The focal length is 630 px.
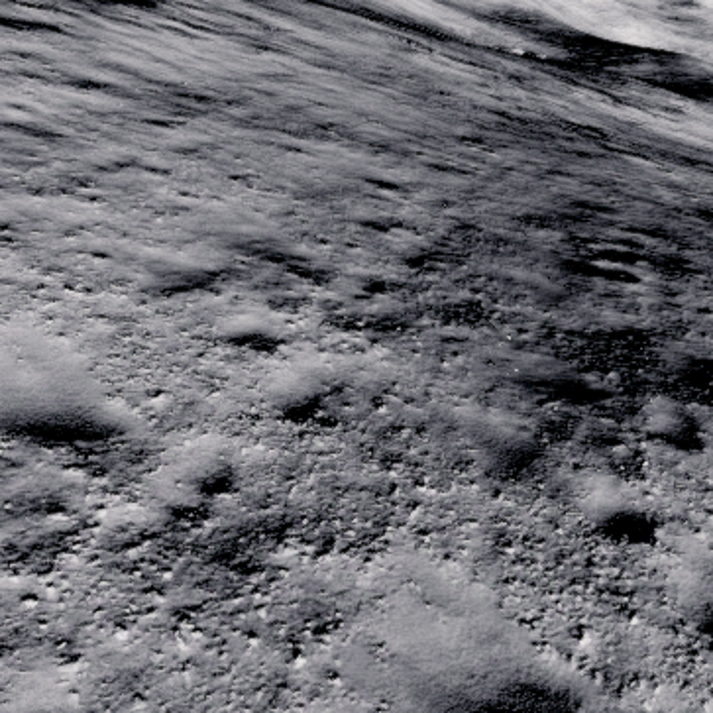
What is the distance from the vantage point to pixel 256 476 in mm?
5485

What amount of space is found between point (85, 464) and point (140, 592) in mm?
1193

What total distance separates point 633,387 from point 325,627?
5.54 meters

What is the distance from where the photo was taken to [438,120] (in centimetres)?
1684

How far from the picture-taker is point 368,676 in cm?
448

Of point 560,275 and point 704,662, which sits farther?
point 560,275

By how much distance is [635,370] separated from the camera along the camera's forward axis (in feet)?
29.1

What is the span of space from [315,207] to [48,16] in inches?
322

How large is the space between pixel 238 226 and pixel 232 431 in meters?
3.84

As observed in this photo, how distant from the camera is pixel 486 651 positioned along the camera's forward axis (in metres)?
4.94

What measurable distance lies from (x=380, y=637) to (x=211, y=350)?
128 inches

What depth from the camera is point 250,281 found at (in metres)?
7.67

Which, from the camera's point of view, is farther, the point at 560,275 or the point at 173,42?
the point at 173,42

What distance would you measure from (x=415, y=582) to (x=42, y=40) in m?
12.2

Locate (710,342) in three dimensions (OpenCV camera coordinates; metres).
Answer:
(5.27, -0.21, 10.32)

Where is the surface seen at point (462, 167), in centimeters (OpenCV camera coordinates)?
(223, -413, 1416)

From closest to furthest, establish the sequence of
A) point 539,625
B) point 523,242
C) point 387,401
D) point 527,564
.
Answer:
point 539,625 < point 527,564 < point 387,401 < point 523,242

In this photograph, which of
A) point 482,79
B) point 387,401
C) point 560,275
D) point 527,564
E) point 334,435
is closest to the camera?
point 527,564

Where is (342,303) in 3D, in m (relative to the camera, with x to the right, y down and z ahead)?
(-0.22, -0.68, 8.02)

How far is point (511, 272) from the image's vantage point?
10393 millimetres

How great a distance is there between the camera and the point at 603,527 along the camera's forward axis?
6302 millimetres

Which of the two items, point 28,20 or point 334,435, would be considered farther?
point 28,20

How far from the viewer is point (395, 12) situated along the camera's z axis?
65.9m
